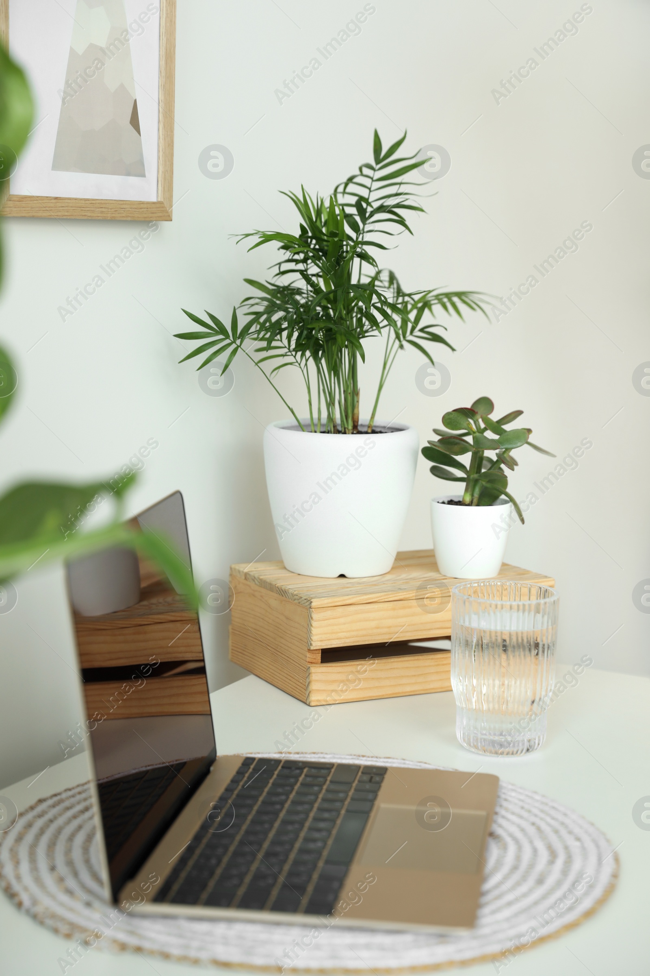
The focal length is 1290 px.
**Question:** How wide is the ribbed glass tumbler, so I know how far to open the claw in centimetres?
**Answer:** 7.1

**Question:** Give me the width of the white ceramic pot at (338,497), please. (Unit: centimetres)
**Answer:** 12.5

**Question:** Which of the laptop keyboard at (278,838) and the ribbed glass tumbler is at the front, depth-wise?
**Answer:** laptop keyboard

